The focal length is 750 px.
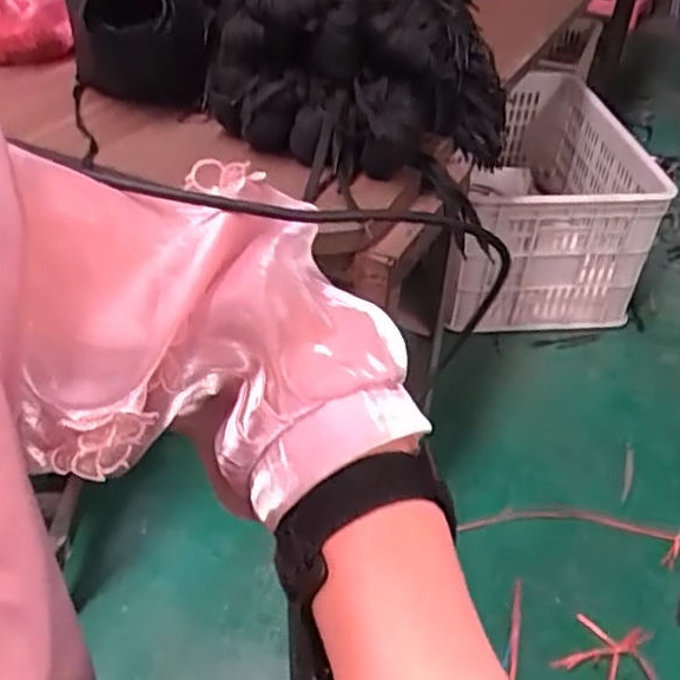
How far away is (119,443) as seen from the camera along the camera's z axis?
0.281 m

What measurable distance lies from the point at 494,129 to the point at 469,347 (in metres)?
0.479

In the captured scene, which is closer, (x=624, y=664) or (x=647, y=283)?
(x=624, y=664)

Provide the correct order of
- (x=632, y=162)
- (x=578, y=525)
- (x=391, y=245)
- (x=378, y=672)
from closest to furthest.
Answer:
(x=378, y=672) < (x=391, y=245) < (x=578, y=525) < (x=632, y=162)

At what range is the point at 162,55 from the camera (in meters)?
0.806

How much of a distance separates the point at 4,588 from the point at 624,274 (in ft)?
3.708

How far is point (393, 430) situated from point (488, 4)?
945 mm

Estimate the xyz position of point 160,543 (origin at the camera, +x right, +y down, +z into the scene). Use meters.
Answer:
(-0.227, 0.258, 0.955)

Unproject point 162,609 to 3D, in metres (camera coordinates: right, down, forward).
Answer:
(-0.222, 0.337, 0.942)

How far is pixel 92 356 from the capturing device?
26.1 centimetres

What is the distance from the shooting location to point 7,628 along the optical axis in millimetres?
274

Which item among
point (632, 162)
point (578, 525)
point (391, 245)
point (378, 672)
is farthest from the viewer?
point (632, 162)

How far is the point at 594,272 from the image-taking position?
122.0cm

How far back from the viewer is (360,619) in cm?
25.1

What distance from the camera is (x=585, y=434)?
3.564 feet

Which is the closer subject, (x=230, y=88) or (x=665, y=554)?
(x=230, y=88)

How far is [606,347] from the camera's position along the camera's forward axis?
126.8 cm

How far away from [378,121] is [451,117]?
0.148 m

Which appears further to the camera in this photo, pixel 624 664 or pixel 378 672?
pixel 624 664

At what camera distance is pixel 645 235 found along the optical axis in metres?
1.155

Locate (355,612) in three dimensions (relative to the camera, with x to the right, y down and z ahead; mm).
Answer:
(5, 91, 253)

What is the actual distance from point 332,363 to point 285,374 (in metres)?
0.022

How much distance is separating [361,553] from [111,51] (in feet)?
2.312
